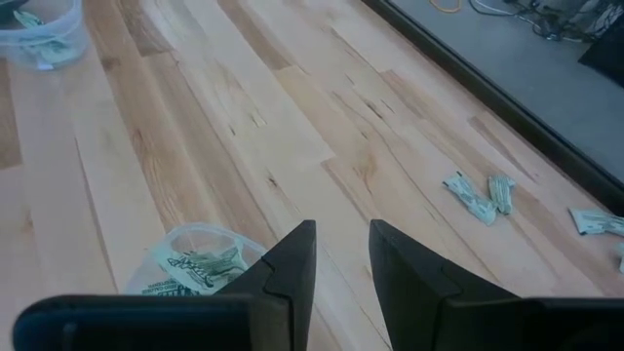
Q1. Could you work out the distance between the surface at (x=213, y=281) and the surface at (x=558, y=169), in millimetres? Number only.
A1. 389

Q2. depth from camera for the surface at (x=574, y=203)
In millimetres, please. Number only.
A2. 335

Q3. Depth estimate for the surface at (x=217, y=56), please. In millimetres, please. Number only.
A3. 403

